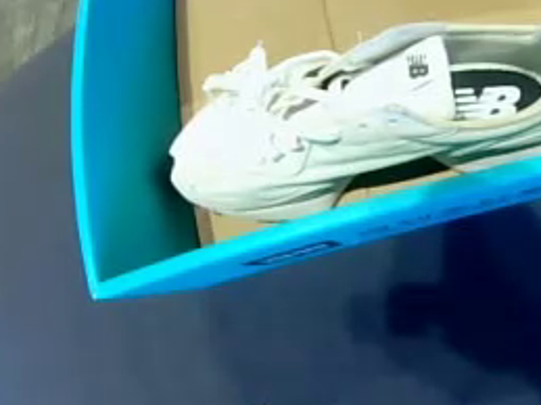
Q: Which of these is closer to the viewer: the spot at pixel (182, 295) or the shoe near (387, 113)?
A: the shoe near (387, 113)
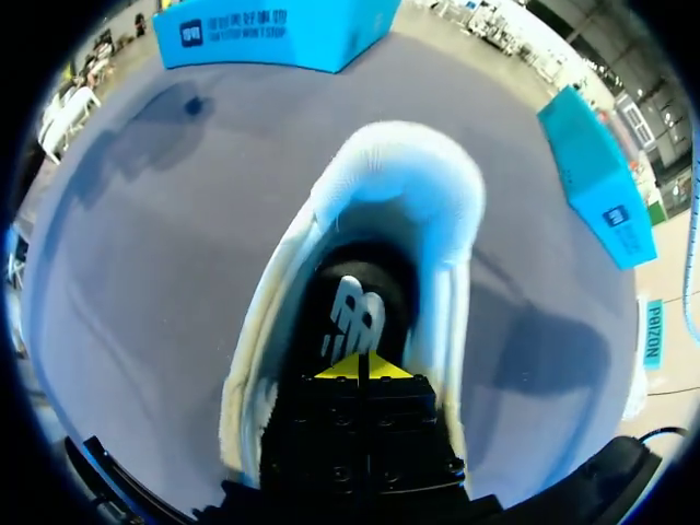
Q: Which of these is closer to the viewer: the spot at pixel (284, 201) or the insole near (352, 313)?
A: the insole near (352, 313)
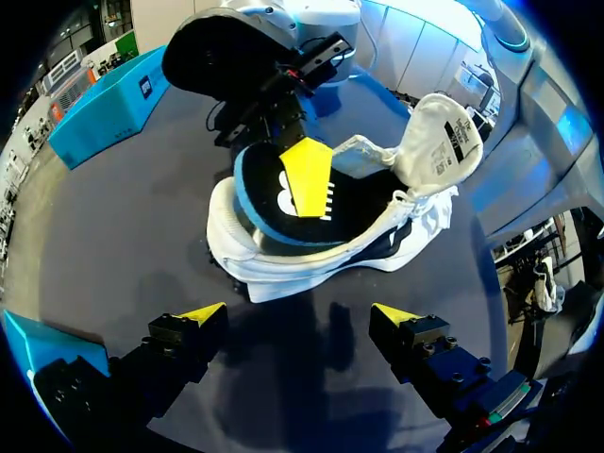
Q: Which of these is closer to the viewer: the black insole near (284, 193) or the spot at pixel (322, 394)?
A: the black insole near (284, 193)
